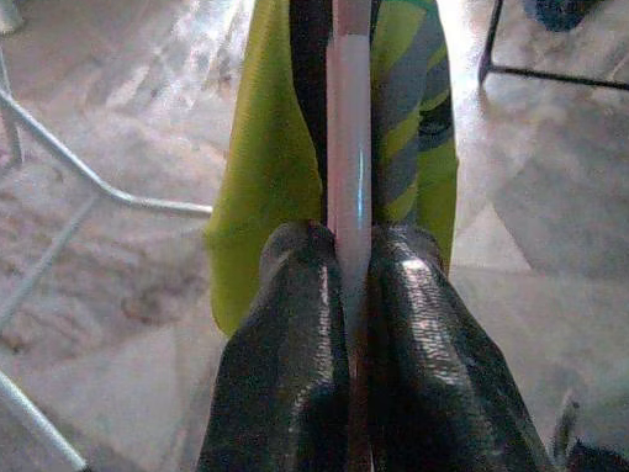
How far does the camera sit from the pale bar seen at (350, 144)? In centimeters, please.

8.4 centimeters.

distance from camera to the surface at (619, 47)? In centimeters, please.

121.5 centimeters.

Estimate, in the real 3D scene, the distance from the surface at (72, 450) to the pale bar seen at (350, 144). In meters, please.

0.777 meters.

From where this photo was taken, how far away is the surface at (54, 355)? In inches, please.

32.6 inches.

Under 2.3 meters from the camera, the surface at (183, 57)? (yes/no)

Yes.

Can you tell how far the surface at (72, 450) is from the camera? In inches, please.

27.7 inches.

